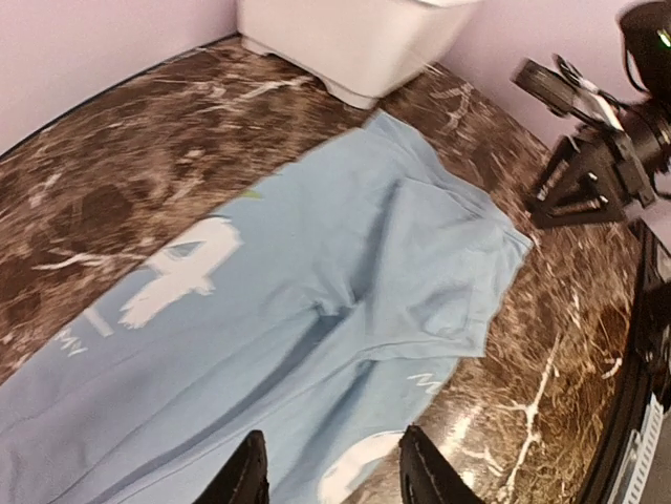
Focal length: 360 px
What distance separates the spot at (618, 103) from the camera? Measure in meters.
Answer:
The spot at (618, 103) sits about 0.214m away.
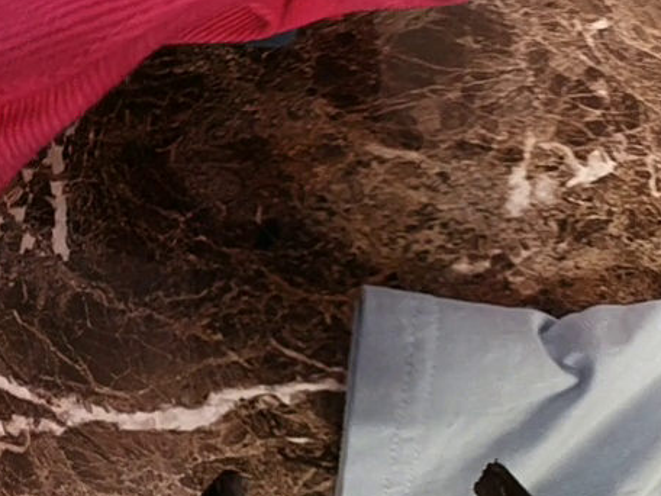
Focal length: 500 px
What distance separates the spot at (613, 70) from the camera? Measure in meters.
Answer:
The spot at (613, 70) sits about 0.150m away.
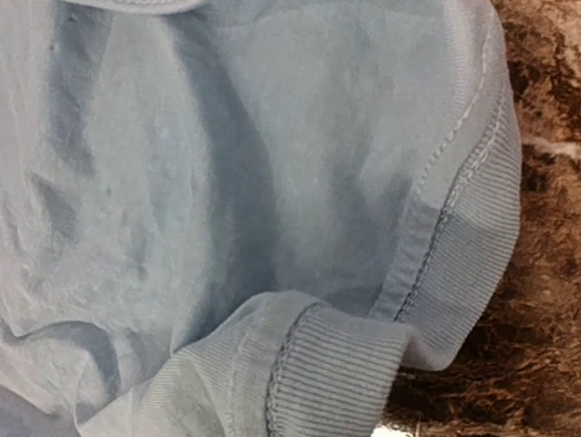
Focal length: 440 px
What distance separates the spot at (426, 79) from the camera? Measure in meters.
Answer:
The spot at (426, 79) sits about 0.096m away.
